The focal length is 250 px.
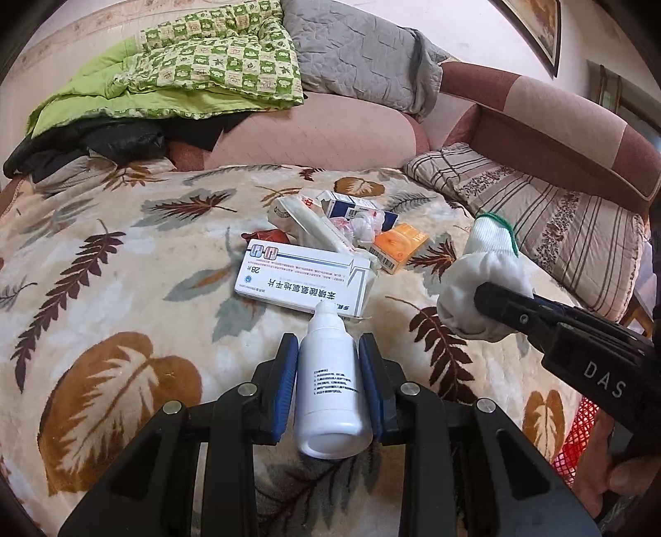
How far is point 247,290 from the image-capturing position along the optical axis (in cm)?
20.6

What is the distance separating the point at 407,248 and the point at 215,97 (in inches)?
19.90

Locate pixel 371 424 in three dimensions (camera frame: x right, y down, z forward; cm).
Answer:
(1.4, 5.0, 7.4)

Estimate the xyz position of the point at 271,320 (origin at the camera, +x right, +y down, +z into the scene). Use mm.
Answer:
(-48, 38, 206)

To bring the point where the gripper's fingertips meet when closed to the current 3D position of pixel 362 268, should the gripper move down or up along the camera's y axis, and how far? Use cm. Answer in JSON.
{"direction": "up", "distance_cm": 4.0}

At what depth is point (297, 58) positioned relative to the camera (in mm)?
493

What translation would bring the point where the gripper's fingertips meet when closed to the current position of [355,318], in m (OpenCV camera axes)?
(0.021, 0.000, 0.069)

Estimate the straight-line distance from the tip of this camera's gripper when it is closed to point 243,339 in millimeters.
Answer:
86

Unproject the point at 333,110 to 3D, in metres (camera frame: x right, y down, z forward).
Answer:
(0.011, -0.442, 0.581)

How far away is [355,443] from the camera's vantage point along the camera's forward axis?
0.08 metres

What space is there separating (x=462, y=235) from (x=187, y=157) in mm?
608

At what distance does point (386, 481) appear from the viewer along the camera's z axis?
114mm

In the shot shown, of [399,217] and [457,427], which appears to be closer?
[457,427]

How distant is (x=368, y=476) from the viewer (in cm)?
11.6

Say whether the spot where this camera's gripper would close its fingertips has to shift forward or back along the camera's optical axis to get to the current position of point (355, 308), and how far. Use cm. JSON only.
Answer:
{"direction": "forward", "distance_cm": 6.9}

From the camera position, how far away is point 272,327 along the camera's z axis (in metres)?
0.20

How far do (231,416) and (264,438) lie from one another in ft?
0.04

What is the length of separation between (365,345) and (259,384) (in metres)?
0.05

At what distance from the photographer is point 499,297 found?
118 mm

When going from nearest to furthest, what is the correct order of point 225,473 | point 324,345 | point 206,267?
point 225,473 < point 324,345 < point 206,267

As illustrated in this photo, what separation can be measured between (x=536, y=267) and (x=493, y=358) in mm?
356

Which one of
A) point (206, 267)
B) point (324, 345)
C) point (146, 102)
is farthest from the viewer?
point (146, 102)

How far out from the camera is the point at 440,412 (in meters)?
0.06

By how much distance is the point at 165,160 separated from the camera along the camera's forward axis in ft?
1.45

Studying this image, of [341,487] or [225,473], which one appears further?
[341,487]

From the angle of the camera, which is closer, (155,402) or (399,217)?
(155,402)
